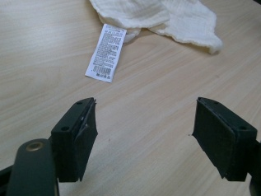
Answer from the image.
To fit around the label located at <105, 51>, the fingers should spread 2.9 centimetres.
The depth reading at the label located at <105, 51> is 20.7 centimetres.
